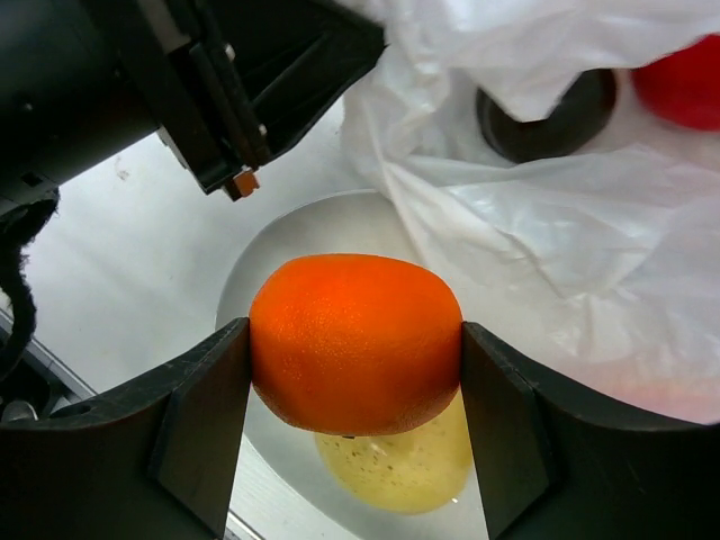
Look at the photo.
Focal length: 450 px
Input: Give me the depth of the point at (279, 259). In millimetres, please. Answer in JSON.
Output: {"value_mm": 262}
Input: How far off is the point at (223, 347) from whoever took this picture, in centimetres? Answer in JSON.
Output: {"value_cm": 11.7}
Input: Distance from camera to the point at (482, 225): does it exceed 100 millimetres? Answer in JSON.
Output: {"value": true}
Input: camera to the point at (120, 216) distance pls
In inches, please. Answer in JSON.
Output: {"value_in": 12.1}
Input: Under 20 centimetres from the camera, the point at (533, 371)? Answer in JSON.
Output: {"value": true}
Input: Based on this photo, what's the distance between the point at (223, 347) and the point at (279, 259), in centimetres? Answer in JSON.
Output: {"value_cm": 14.8}
